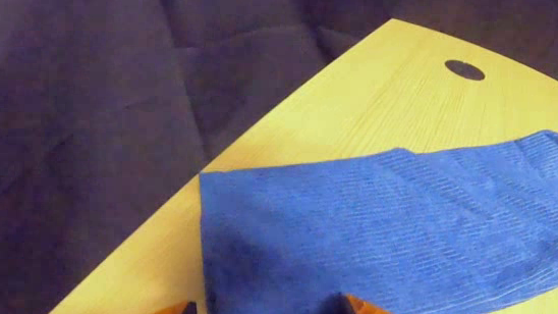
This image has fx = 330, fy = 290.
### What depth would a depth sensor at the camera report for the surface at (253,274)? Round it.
17 centimeters

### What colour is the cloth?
The cloth is blue.

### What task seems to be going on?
Handling or folding a cloth.

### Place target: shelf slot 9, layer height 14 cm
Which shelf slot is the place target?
The place target is shelf slot 9.

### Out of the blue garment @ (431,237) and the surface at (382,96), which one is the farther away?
the surface at (382,96)

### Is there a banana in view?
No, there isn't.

